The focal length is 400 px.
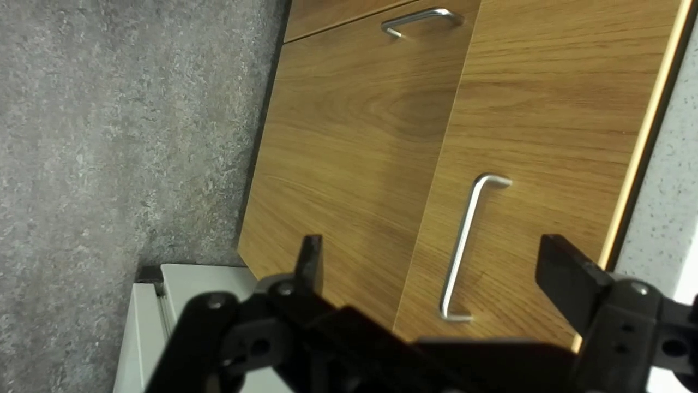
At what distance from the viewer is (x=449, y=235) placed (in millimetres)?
323

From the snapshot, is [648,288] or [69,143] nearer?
[648,288]

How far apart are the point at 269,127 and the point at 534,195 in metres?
0.613

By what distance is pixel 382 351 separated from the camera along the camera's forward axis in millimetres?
84

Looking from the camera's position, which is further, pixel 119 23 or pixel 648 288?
pixel 119 23

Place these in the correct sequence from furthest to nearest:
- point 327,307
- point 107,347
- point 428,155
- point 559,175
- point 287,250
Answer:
point 107,347
point 287,250
point 428,155
point 559,175
point 327,307

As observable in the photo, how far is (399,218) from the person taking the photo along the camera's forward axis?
15.97 inches

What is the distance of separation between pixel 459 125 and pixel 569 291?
0.711 feet

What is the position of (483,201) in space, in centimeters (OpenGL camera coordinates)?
(9.9, -0.3, -30.0)

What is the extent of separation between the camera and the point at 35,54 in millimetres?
718

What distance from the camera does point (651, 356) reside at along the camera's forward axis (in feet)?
0.273

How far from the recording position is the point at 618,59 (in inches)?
9.20

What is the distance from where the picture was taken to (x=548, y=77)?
0.270m

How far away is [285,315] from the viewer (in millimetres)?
105

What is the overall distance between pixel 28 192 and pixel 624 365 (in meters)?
0.944

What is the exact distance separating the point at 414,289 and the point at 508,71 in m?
0.194

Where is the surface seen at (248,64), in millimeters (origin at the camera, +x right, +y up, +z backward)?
(-224, 293, -885)

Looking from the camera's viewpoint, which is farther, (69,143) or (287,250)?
(69,143)

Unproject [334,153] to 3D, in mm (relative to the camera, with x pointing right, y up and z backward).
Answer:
(-22, 59, -544)

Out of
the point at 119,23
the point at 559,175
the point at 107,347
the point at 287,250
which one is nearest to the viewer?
the point at 559,175

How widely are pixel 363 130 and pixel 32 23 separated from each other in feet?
2.157

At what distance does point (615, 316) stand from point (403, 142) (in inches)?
13.17

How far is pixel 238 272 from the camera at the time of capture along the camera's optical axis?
2.963ft
